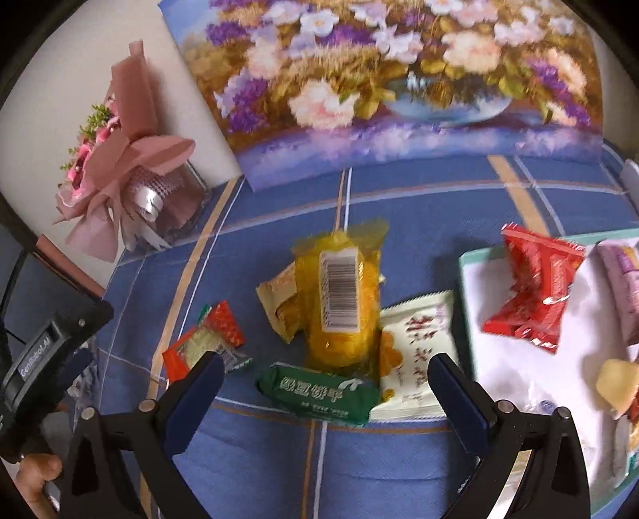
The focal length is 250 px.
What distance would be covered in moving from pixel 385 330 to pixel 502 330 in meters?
0.09

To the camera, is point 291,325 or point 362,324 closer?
point 362,324

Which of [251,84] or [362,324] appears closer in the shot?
[362,324]

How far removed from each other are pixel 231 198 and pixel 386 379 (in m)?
0.38

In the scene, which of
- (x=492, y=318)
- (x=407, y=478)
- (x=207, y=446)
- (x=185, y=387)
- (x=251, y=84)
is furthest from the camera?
(x=251, y=84)

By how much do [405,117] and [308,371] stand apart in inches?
11.47

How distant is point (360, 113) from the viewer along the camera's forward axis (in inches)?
9.67

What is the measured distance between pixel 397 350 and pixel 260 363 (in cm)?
12.2

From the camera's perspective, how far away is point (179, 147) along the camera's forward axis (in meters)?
0.23

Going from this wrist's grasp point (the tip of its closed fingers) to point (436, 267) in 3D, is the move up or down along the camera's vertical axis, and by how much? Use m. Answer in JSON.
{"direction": "up", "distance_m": 0.048}

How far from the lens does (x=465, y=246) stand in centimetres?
19.4

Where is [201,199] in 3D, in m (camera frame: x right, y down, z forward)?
(-0.232, -0.155, 0.408)

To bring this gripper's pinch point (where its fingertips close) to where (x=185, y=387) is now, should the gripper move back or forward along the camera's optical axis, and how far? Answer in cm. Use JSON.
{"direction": "back", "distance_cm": 5.6}

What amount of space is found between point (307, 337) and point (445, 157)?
0.28 m

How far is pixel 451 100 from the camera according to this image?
20.1 centimetres

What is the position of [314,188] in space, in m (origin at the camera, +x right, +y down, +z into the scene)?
(-0.011, -0.125, 0.312)

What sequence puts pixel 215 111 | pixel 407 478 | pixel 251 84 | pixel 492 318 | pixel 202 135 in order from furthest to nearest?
pixel 202 135
pixel 215 111
pixel 251 84
pixel 492 318
pixel 407 478

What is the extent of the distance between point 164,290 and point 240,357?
8.69 inches

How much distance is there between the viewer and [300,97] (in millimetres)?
240

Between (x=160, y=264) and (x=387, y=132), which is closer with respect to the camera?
(x=387, y=132)

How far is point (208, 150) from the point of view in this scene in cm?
38.1

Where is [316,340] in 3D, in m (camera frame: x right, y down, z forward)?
(-0.004, 0.039, 0.159)

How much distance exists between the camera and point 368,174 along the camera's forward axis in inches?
11.44

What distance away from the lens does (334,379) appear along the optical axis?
143 mm

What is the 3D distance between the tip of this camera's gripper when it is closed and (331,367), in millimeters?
37

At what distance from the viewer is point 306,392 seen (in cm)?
13.9

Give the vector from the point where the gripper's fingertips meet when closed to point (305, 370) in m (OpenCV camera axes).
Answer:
(-0.013, 0.020, 0.019)
